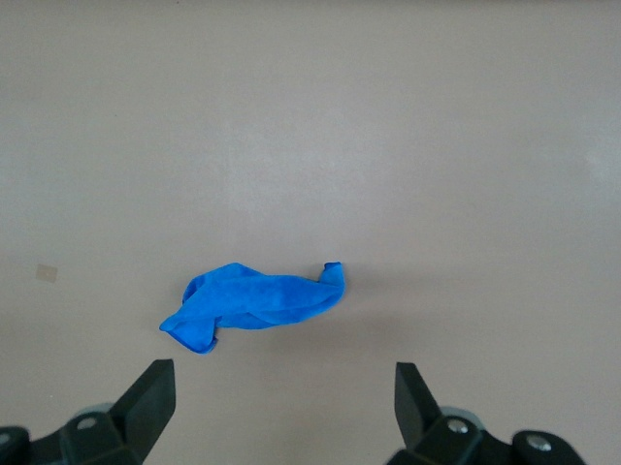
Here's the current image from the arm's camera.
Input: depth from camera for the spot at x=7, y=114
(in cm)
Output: 55.2 cm from the camera.
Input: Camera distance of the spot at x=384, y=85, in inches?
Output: Its depth is about 21.9 in.
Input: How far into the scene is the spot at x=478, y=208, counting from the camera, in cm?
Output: Approximately 56.7 cm.
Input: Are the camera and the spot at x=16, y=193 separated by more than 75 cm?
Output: nope
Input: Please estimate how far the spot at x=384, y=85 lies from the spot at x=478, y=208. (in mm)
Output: Close to 233 mm.
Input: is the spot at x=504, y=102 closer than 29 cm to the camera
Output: nope
